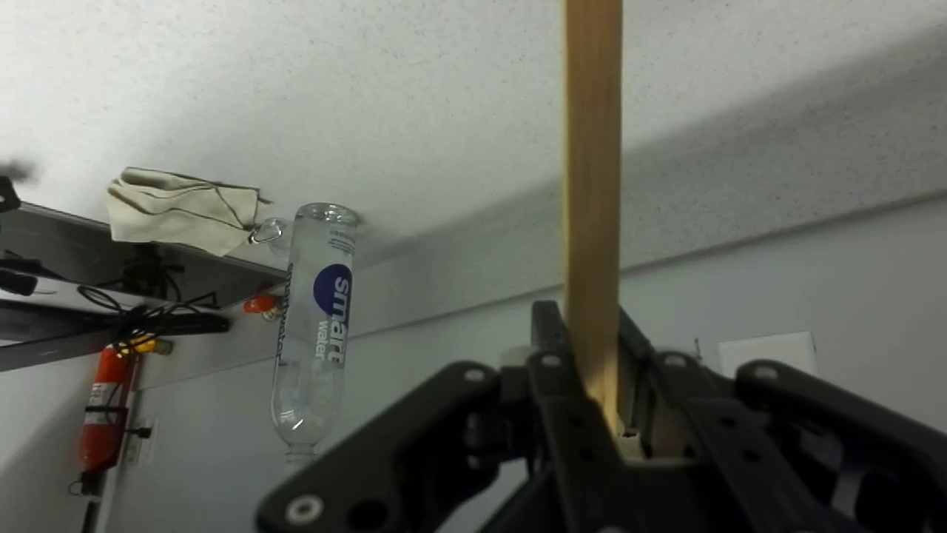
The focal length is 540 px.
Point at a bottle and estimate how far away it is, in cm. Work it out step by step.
Location: (317, 300)
Edges: (279, 333), (346, 341)
Size in pixels = sqrt((346 - 279)**2 + (341 - 333)**2) = 67 px
Actual size ~ 6.9 cm
Distance = focal length * actual size / size in pixels = 540 * 6.9 / 67 = 55.6 cm
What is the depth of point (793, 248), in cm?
43.0
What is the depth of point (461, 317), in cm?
65.5
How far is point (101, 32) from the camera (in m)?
0.38
